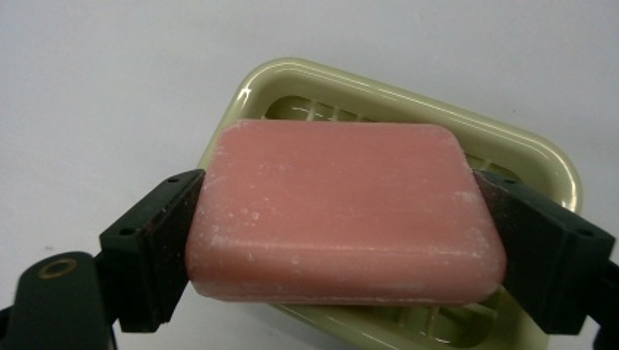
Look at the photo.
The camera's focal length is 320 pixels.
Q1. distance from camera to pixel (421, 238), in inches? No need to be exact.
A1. 3 in.

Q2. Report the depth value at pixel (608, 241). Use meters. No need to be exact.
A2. 0.06 m.

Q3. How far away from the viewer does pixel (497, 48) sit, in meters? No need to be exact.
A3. 0.15 m.

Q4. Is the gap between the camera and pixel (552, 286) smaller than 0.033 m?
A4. No.

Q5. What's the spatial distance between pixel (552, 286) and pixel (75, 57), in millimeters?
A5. 230 mm.

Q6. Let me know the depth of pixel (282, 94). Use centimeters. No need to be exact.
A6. 13 cm.

